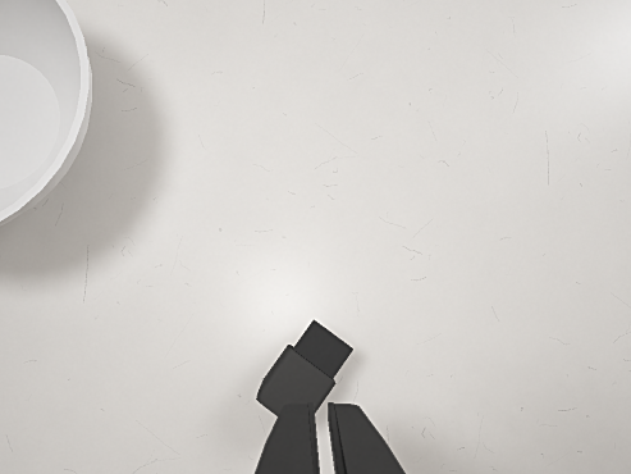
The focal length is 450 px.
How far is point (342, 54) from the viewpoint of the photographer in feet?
0.691

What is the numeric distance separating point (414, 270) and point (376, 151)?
5.6 centimetres

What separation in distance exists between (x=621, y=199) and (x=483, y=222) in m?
0.065

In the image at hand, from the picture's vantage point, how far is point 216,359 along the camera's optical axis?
18.9 centimetres

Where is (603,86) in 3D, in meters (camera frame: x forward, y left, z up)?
(0.219, -0.134, 0.070)

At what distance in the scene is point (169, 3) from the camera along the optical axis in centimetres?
20.7

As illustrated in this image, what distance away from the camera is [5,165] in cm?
18.7

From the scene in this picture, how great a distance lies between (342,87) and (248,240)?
0.083 metres

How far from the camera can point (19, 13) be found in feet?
0.596

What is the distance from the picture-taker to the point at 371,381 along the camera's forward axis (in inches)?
7.63

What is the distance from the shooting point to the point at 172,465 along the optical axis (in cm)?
18.3

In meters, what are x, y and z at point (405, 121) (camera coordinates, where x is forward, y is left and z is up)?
(0.209, -0.041, 0.053)

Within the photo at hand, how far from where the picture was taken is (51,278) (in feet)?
0.615

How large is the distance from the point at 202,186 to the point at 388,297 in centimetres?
9.6

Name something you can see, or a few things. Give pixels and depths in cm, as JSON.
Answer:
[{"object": "plug", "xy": [305, 370], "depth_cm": 17.6}]
